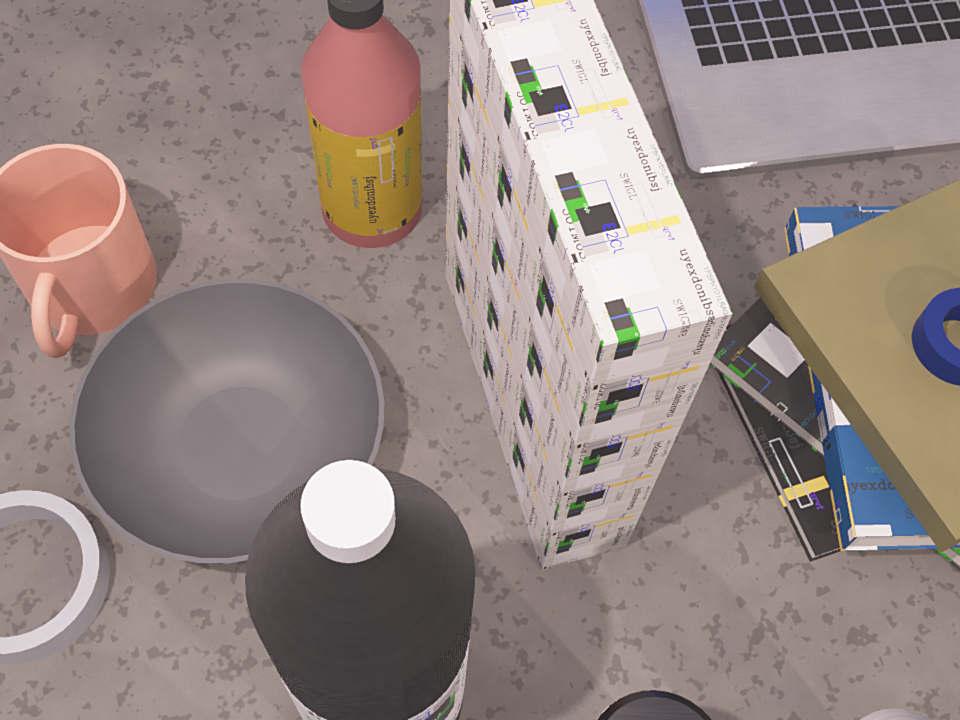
| the surface at column 308, row 205 distance from viewpoint | 81.0 cm. |
| nearer item, the bowl at column 220, row 414 vs the box at column 570, row 268 | The box. |
| the bottle at column 364, row 596 camera depth | 40.9 cm. |
